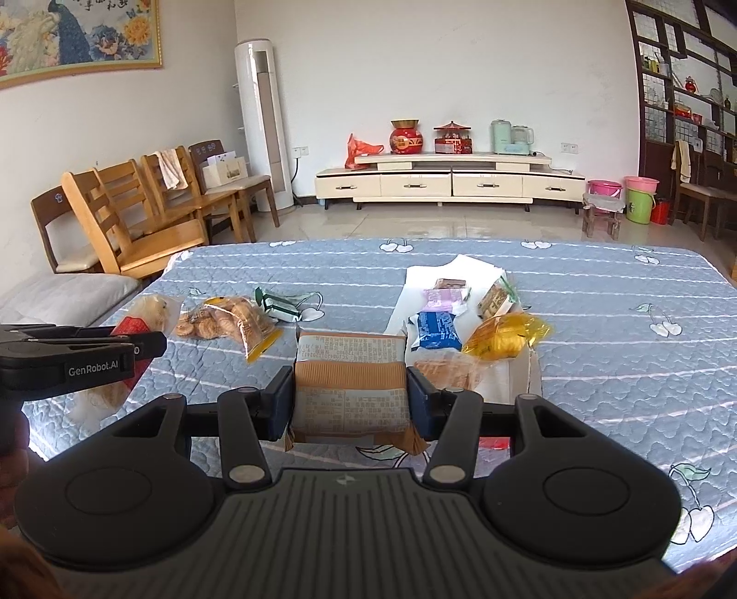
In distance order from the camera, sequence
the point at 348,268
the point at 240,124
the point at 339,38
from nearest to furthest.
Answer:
the point at 348,268 < the point at 339,38 < the point at 240,124

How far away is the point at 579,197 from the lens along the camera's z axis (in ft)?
6.866

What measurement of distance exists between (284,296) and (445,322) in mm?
250

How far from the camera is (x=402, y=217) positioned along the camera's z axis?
7.899 ft

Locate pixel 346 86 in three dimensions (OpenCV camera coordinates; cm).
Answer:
(-8.4, -169.5, 240.4)

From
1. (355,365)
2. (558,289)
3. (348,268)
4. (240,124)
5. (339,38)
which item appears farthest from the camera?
(240,124)

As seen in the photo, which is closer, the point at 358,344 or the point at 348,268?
the point at 358,344

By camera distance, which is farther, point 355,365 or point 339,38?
point 339,38

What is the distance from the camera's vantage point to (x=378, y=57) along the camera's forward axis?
2.205 metres

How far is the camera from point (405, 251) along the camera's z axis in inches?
24.12

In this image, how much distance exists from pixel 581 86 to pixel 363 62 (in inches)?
68.39

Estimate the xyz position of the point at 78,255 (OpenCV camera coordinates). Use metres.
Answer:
(-1.336, -0.199, 1.238)

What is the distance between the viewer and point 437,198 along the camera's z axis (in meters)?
2.439

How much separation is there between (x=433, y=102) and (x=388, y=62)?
0.477m

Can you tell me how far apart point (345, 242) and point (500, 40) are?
240.4 cm

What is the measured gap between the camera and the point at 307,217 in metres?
2.655

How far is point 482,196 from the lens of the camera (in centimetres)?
232.0

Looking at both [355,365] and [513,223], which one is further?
[513,223]

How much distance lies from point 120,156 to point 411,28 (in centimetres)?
225.6

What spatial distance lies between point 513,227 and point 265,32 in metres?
2.620

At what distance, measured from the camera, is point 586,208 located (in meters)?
1.708

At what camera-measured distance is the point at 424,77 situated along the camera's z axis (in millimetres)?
2198

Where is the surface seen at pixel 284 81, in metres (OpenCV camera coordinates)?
(-0.619, -1.861, 2.500)
